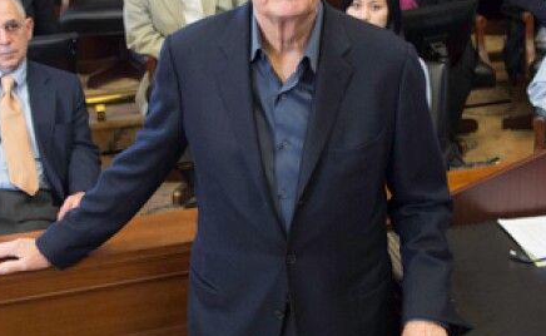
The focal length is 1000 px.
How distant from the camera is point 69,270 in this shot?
1951 millimetres

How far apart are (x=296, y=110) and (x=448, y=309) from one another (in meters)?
0.39

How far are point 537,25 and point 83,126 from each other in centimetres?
293

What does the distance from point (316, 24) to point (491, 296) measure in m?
0.55

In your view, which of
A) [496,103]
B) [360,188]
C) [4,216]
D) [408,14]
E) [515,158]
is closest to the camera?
[360,188]

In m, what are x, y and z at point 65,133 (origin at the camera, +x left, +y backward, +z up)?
(0.61, -2.96, 0.10)

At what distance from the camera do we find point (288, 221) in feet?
5.11

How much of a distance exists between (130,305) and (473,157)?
2947mm

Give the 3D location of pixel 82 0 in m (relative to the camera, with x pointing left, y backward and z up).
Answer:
(1.07, -5.60, 0.93)

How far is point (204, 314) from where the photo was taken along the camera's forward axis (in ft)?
5.52

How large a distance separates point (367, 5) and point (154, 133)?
5.70 feet

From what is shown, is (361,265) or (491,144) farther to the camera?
(491,144)

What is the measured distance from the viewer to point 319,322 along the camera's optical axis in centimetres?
160

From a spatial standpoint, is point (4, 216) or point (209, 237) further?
point (4, 216)

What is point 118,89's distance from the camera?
5013mm

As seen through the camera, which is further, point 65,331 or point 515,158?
point 515,158

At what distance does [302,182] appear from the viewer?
1.52 meters

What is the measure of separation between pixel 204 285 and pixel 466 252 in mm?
506

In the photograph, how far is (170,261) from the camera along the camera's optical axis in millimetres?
2013

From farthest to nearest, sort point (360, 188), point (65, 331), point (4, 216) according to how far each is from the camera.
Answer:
1. point (4, 216)
2. point (65, 331)
3. point (360, 188)

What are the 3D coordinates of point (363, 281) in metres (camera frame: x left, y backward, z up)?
(-0.15, -1.62, -0.18)

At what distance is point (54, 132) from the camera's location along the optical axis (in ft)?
9.64

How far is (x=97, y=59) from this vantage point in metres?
5.91
